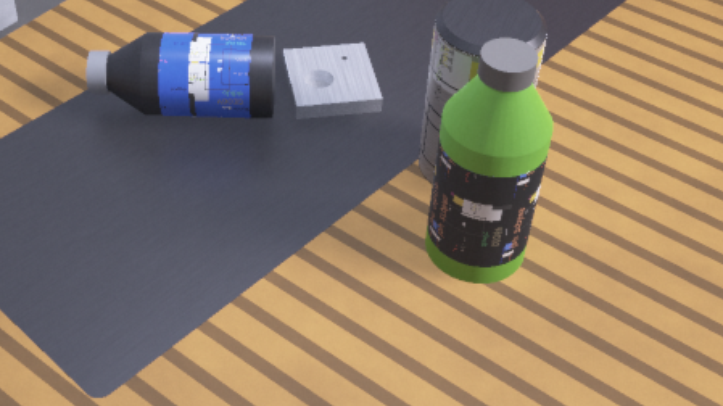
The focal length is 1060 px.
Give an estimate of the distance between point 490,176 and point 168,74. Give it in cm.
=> 23.9
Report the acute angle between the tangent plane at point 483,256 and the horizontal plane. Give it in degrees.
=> 90
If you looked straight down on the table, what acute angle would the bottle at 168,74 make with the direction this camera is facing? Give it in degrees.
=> 86
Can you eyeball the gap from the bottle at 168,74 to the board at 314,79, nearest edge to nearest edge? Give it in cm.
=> 1.0
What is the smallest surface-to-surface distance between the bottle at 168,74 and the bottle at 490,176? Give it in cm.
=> 13.2
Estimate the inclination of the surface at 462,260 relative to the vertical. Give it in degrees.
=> 0
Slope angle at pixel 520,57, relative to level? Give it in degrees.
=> 0
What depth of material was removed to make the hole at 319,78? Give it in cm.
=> 1.0
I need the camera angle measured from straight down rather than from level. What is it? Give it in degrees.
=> 45
